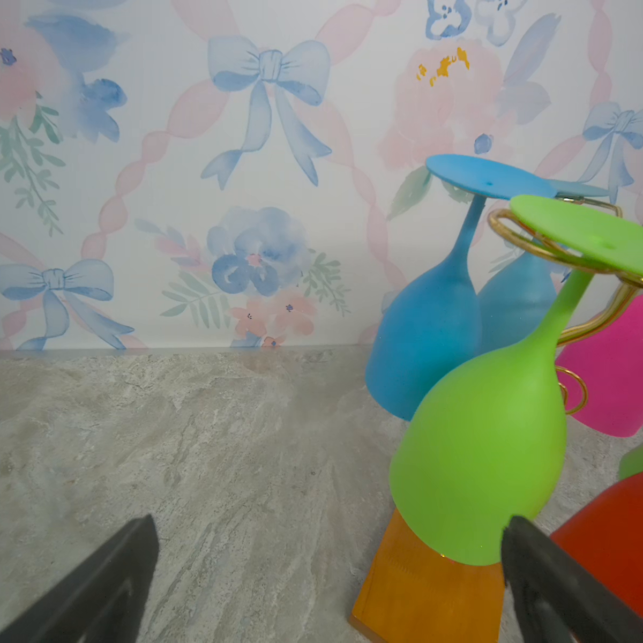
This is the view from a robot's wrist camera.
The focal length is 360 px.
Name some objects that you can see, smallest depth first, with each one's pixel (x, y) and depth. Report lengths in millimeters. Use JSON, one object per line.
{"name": "blue plastic wine glass", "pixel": [433, 326], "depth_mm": 247}
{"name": "blue plastic wine glass", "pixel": [514, 301], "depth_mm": 319}

